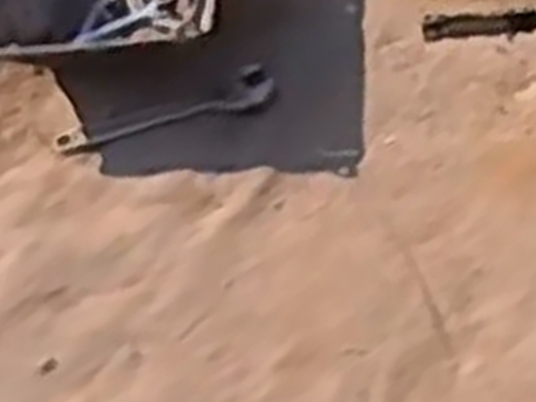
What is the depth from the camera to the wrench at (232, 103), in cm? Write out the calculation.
Edges: (64, 156), (274, 78)
True span across the line of sight ≈ 29.5 cm
Apparent span = √((274 − 64)² + (156 − 78)²) = 224 px
Focal length ≈ 1350 px
Distance from the camera = focal length × true span / apparent span = 1350 × 29.5 / 224 = 177.8 cm
